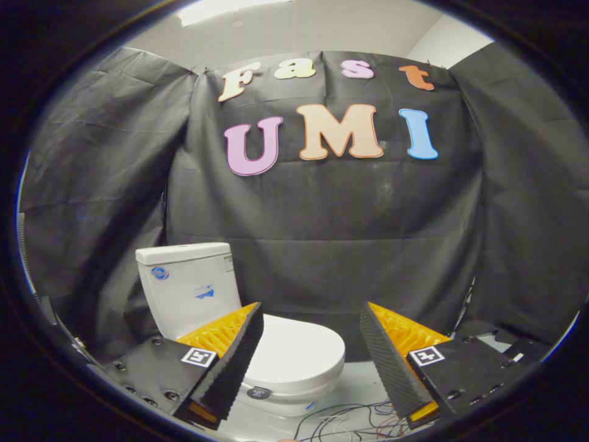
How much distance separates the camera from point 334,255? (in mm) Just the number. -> 812
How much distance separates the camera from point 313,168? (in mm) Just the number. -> 794
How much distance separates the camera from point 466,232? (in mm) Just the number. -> 664
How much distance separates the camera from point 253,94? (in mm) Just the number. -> 827
